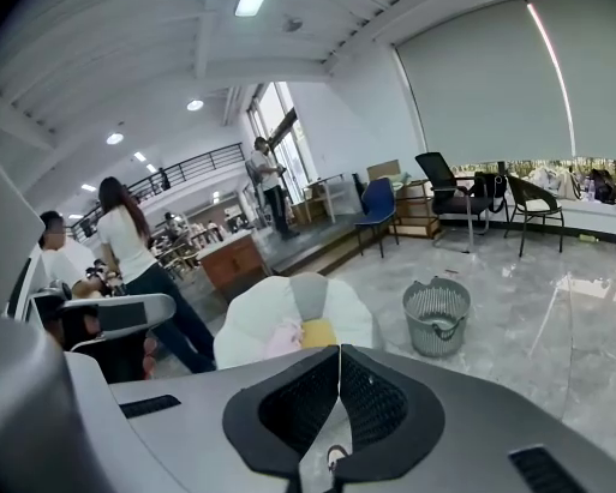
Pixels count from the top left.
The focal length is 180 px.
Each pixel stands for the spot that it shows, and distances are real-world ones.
[INFO] est. distance the spot at pixel (382,235) to the spot at pixel (447,228): 0.87 m.
[INFO] depth to the spot at pixel (253,156): 2.76 m.
[INFO] measured depth of the spot at pixel (262,116): 5.46 m.
[INFO] the spot at pixel (431,223) / the spot at pixel (253,156) distance: 2.73 m.
[INFO] deeper of the spot at pixel (382,235) and the spot at pixel (447,228): The spot at pixel (382,235).
[INFO] closer to viewer the spot at pixel (431,223) vs the spot at pixel (461,352): The spot at pixel (461,352).
